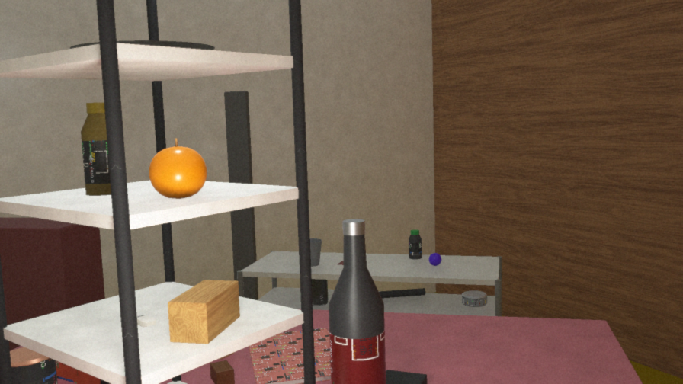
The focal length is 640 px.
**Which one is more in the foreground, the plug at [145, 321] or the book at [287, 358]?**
the plug

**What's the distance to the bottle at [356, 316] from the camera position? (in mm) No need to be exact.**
832 mm

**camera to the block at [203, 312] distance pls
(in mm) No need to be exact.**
738 mm

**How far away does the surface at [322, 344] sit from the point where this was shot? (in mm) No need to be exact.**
1211 mm

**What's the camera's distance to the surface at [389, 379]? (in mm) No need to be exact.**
1004 mm

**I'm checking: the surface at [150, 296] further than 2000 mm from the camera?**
no

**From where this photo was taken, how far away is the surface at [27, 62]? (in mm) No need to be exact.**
705 mm

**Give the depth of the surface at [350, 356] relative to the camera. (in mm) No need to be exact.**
840 mm

